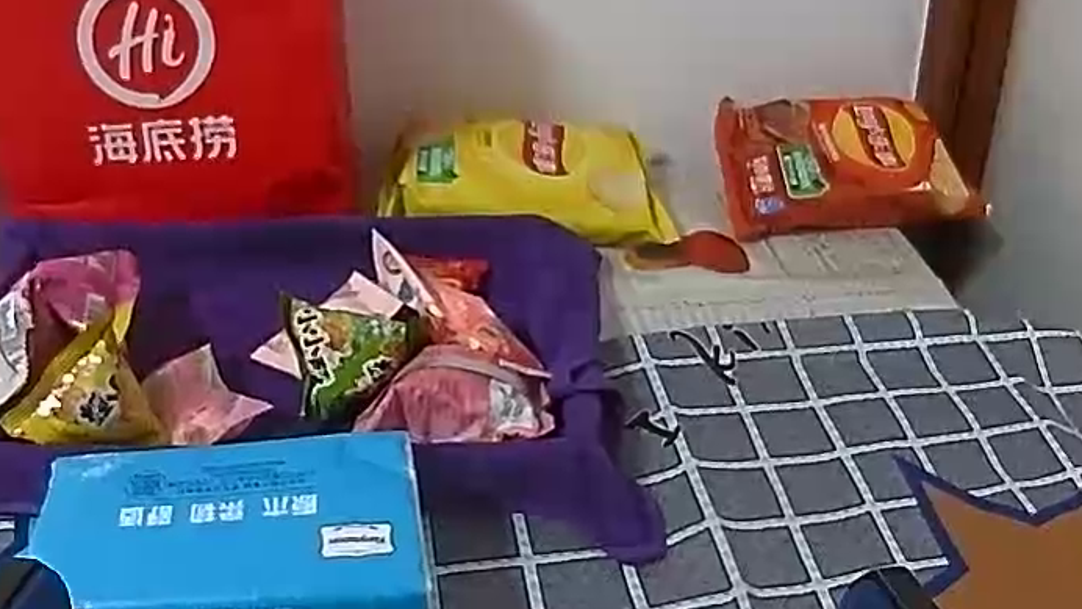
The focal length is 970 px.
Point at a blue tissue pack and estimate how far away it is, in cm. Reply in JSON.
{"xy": [283, 553], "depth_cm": 34.0}
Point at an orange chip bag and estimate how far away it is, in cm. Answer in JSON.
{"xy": [806, 165], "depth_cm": 63.3}
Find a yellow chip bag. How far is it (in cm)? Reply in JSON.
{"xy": [588, 179], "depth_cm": 62.1}
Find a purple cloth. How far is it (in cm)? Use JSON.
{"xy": [214, 285], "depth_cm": 57.6}
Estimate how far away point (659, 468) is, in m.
0.447
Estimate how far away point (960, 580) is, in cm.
37.5
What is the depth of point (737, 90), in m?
0.705
